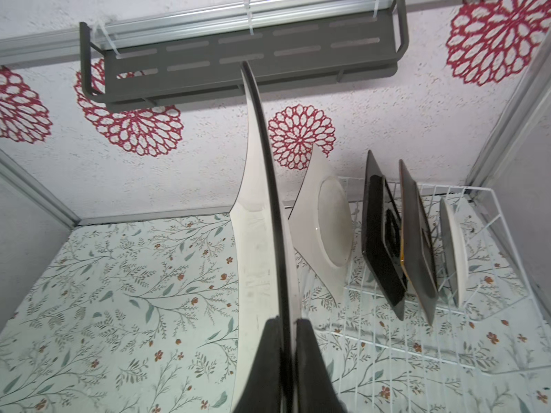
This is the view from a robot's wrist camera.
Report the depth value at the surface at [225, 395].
40.6cm
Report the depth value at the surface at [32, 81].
48.1cm
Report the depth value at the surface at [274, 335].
8.2cm
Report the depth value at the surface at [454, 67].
41.6cm
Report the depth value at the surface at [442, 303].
42.7cm
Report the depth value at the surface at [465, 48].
39.2cm
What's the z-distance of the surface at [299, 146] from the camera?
56.4cm
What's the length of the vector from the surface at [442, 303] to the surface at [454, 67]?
42.5cm
